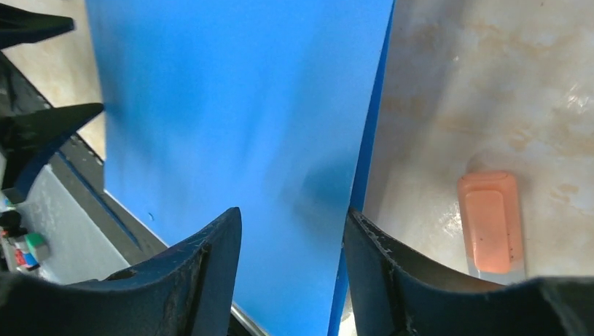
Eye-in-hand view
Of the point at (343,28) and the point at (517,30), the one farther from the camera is the point at (343,28).
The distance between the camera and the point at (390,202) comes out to 7 in.
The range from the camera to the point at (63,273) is 25 in.
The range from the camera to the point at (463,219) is 6 in.
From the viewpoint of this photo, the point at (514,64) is 5 in away.
